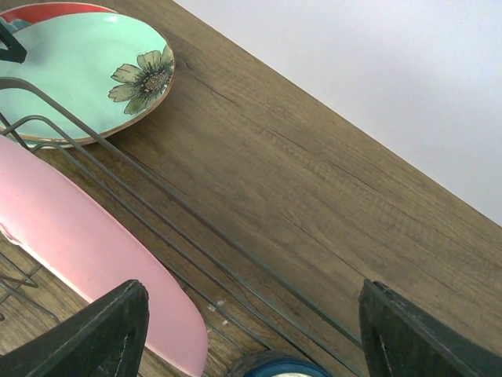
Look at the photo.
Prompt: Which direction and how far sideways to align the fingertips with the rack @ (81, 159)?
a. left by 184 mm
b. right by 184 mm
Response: a.

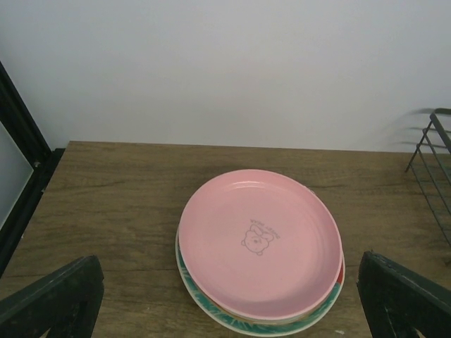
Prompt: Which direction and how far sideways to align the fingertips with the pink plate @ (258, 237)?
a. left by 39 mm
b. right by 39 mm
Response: b.

